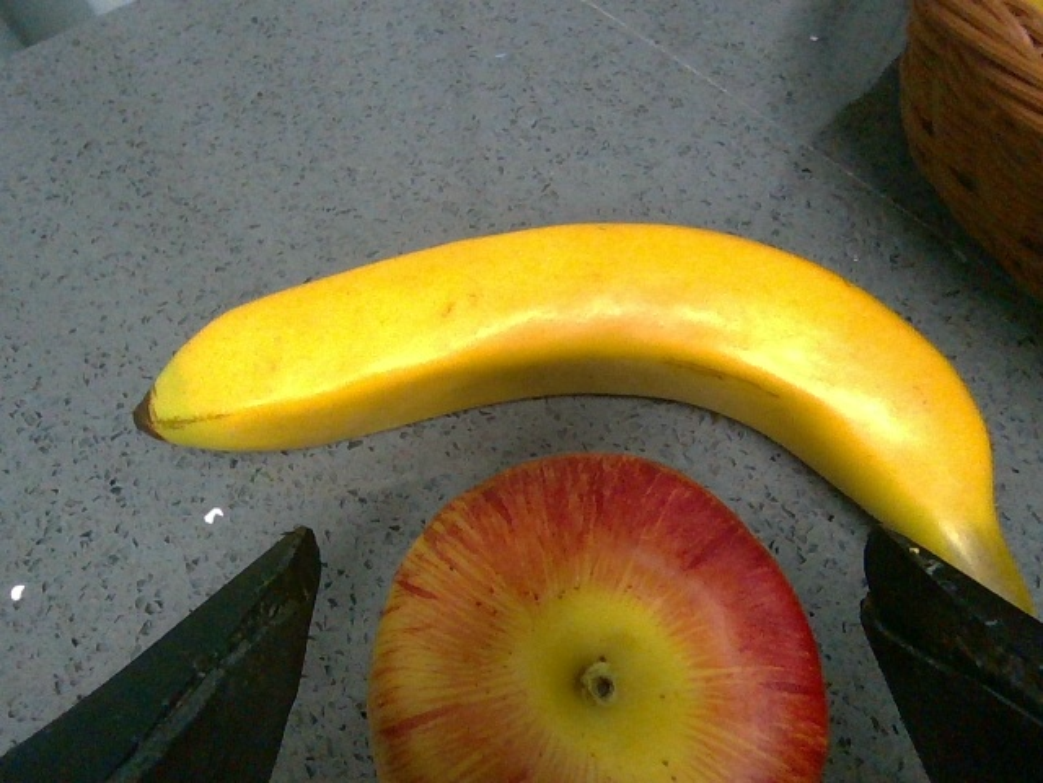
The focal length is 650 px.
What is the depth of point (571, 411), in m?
0.166
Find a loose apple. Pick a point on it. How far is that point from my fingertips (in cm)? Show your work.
Where the fingertips would meet: at (578, 538), depth ≈ 10.2 cm
Loose apple: at (652, 557), depth ≈ 8.4 cm
Ahead = object depth − fingertip depth = 8.4 − 10.2 = -1.8 cm
Right of the fingertips ≈ 0.8 cm
Down from the fingertips ≈ -0.1 cm
Straight-line distance = √(ahead² + right² + down²) = √((-1.8)² + 0.8² + (-0.1)²) = 2.0 cm
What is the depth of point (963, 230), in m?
0.189
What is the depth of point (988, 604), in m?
0.078
